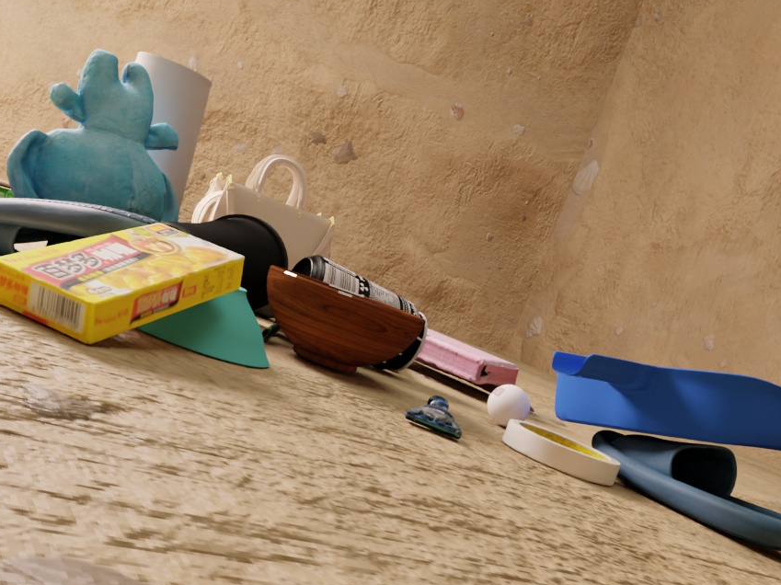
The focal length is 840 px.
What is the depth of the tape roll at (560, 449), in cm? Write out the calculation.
Edge pixels: (504, 431), (617, 476)
True size ~ 9.9 cm
Apparent size = sqrt((617 - 504)**2 + (476 - 431)**2) = 122 px
Depth = focal length * true size / apparent size = 840 * 9.9 / 122 = 68.2 cm
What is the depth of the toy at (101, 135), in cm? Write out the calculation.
Edge pixels: (99, 49), (99, 206)
True size ~ 14.5 cm
Apparent size = 206 - 49 = 157 px
Depth = focal length * true size / apparent size = 840 * 14.5 / 157 = 77.6 cm
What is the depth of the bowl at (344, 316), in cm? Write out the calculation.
Edge pixels: (266, 281), (421, 336)
True size ~ 14.8 cm
Apparent size = sqrt((421 - 266)**2 + (336 - 281)**2) = 164 px
Depth = focal length * true size / apparent size = 840 * 14.8 / 164 = 75.8 cm
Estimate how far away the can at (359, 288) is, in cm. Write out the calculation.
Edge pixels: (311, 255), (406, 368)
True size ~ 15.5 cm
Apparent size = sqrt((406 - 311)**2 + (368 - 255)**2) = 148 px
Depth = focal length * true size / apparent size = 840 * 15.5 / 148 = 88.0 cm
